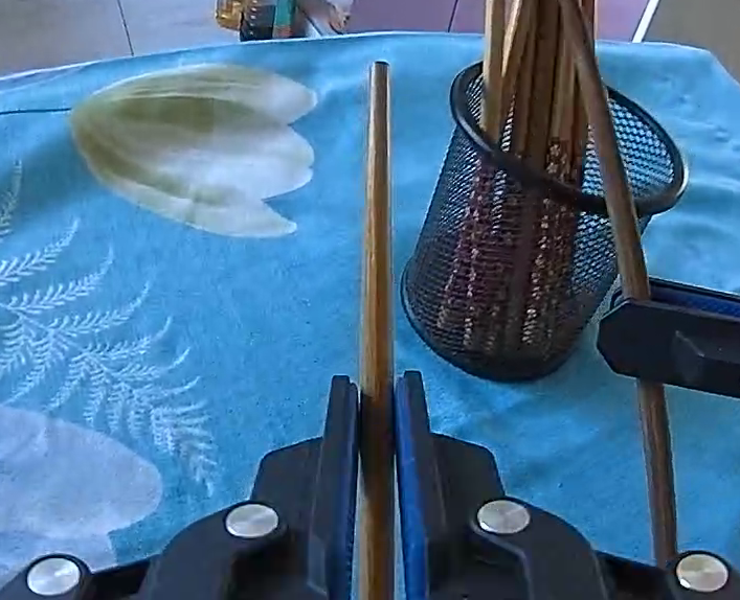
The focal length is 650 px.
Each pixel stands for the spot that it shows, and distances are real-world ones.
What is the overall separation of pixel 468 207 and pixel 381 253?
81mm

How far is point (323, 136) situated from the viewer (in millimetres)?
331

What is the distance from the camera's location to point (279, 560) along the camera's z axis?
0.080 meters

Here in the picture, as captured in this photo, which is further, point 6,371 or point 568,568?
point 6,371

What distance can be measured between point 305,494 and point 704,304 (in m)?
0.107

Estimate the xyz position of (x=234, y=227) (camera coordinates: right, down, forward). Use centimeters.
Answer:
(-6.0, -3.2, 28.0)

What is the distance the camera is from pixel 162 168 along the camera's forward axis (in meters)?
0.294

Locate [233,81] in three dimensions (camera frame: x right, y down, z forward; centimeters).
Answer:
(-7.5, -11.9, 33.4)

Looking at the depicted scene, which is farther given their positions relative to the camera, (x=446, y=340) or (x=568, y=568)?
(x=446, y=340)

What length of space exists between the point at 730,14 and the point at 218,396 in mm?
893

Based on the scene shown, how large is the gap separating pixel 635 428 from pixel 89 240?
9.50 inches

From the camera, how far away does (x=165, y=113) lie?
0.307 meters

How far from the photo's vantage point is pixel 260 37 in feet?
5.697

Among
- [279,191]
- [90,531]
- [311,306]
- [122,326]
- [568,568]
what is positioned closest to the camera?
[568,568]

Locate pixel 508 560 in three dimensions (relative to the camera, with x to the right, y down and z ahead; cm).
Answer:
(1.7, 3.4, 7.7)

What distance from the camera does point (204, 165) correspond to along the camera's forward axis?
0.302 meters

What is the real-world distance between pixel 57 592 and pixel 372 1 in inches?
60.07

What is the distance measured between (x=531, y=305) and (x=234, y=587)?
17.5 cm

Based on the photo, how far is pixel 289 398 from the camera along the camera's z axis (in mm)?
229

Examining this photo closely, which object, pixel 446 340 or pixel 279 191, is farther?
pixel 279 191

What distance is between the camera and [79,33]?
5.503 feet

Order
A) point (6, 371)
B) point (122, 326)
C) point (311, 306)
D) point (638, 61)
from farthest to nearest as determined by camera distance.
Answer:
point (638, 61), point (311, 306), point (122, 326), point (6, 371)

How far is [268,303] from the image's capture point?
25.6 cm
